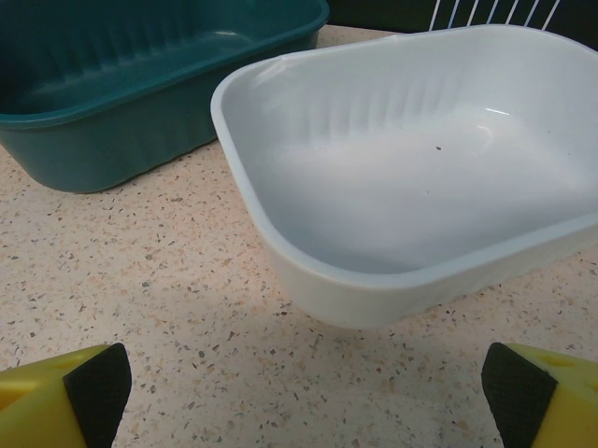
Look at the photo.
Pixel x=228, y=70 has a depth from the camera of 220 mm.
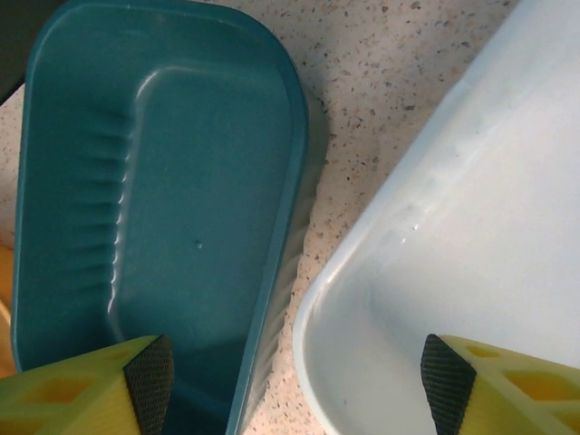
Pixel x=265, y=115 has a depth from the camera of 201 mm.
